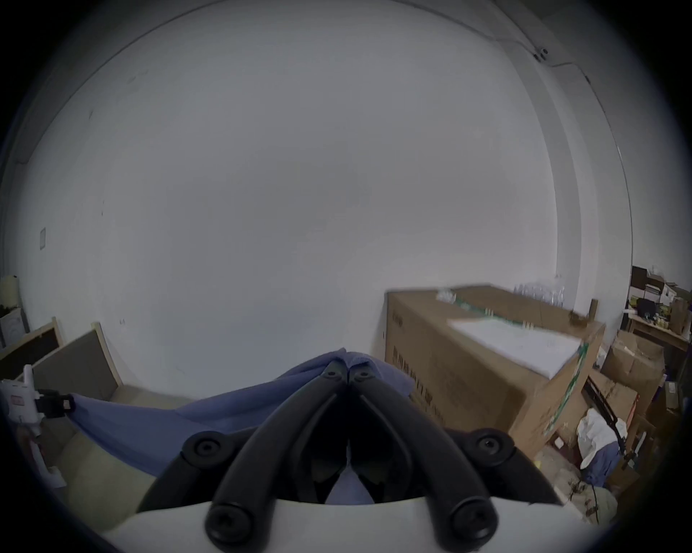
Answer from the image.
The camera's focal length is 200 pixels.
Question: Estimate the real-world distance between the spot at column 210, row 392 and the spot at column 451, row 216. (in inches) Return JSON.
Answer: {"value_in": 51.2}

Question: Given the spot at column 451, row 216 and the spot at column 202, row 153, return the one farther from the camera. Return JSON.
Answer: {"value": "spot at column 451, row 216"}

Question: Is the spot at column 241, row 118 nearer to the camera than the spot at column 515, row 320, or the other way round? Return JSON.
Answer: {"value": "spot at column 515, row 320"}

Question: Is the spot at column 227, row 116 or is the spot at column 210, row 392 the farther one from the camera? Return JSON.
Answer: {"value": "spot at column 210, row 392"}

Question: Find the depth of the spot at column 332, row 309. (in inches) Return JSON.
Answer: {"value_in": 28.9}

